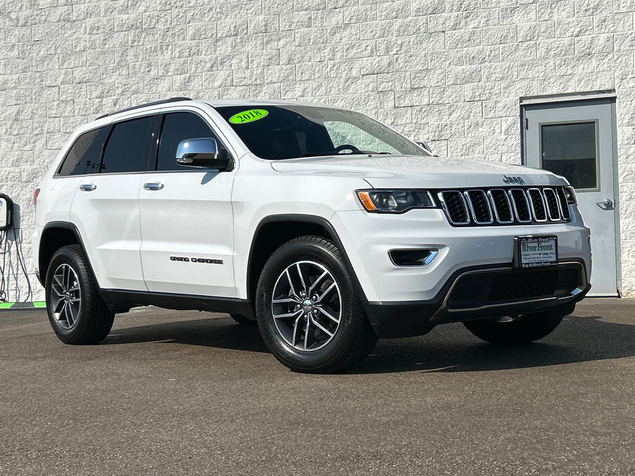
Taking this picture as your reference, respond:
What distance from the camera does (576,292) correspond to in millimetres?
5386

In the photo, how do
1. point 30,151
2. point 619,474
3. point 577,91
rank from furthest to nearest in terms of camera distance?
point 30,151 → point 577,91 → point 619,474

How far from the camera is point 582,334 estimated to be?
660 cm

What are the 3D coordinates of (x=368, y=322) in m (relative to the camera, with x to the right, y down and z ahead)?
(0.30, 0.49, 4.92)

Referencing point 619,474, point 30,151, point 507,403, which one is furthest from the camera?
point 30,151

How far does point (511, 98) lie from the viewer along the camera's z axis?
33.9ft

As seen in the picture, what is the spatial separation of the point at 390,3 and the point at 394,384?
23.4ft

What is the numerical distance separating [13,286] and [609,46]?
881cm

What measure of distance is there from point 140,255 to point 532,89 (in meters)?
5.93

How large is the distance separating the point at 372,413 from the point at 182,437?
941 mm

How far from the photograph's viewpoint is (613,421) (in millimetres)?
3838

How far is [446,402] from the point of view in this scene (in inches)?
169

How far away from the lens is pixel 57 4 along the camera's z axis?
488 inches

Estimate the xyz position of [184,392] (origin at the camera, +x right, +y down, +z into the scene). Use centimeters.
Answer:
(-77, 89, 486)

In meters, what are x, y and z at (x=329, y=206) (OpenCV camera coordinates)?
(0.07, -0.19, 4.95)

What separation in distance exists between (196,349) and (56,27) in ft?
25.0

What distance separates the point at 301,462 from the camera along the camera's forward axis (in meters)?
3.39

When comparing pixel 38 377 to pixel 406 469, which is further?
pixel 38 377

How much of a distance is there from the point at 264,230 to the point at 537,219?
1.74m

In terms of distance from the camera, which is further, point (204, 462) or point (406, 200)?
point (406, 200)

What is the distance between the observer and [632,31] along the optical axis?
32.5 feet

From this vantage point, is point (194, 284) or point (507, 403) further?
point (194, 284)

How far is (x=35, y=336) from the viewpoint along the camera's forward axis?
787 centimetres
